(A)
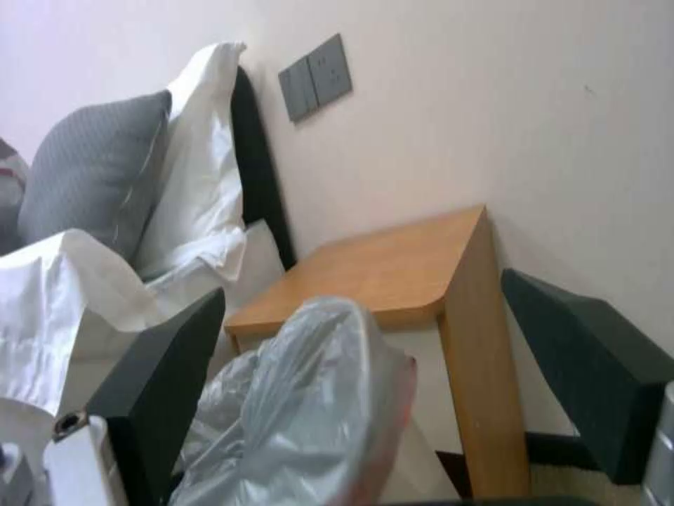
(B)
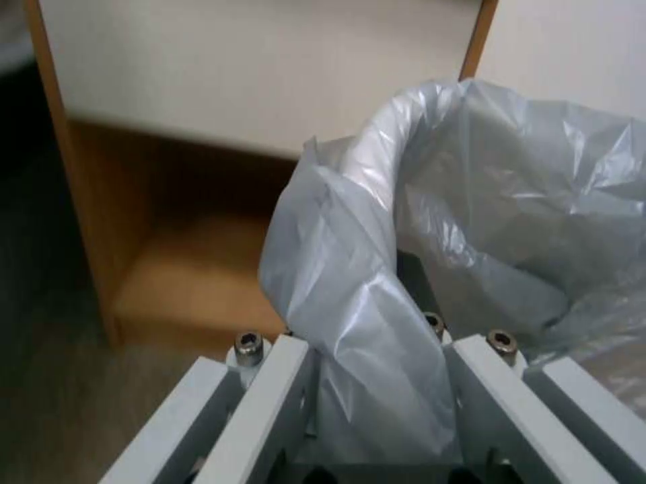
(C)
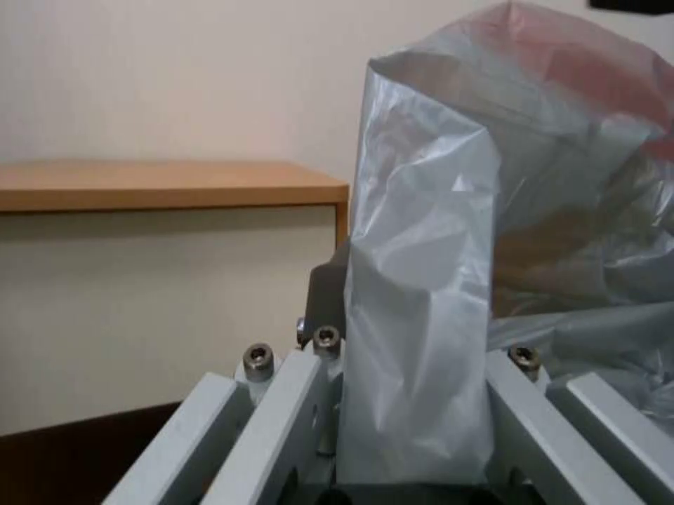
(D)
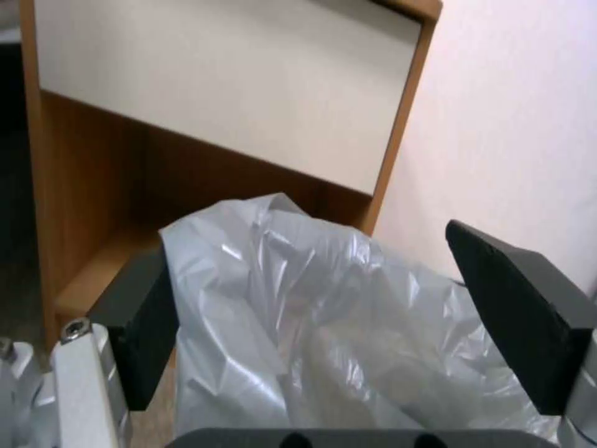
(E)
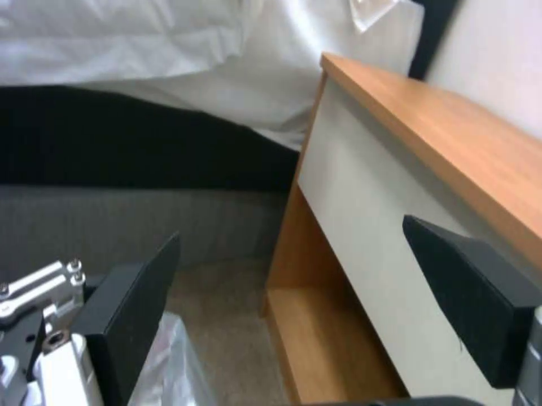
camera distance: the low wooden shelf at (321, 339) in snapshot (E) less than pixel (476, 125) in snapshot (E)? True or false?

false

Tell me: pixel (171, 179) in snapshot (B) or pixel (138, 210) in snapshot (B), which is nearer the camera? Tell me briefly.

Pixel (138, 210) in snapshot (B), I think.

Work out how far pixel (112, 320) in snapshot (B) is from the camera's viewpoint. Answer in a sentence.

Its depth is about 45.0 cm.

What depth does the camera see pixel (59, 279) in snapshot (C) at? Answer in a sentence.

It's about 28.8 cm away.

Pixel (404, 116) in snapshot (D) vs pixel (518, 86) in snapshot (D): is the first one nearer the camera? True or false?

true

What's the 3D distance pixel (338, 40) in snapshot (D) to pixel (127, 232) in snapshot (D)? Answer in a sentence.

They're about 44.9 cm apart.

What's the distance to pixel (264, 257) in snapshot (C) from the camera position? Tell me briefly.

33.7 cm or so.

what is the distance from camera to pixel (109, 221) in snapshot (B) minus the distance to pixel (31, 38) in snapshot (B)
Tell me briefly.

Roughly 12.6 cm farther from the camera.

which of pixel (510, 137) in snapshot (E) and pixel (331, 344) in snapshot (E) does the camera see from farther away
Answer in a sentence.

Pixel (331, 344) in snapshot (E) is more distant.

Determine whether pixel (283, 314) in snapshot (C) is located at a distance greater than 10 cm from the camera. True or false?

true

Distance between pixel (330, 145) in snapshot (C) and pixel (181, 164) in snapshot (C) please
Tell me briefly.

Roughly 26.9 cm.

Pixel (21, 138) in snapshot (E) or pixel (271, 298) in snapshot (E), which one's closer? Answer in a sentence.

Pixel (21, 138) in snapshot (E) sits closer.

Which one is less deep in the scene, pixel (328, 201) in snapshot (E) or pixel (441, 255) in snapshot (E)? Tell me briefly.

Pixel (441, 255) in snapshot (E), it seems.

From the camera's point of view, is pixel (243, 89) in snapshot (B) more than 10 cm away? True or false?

true

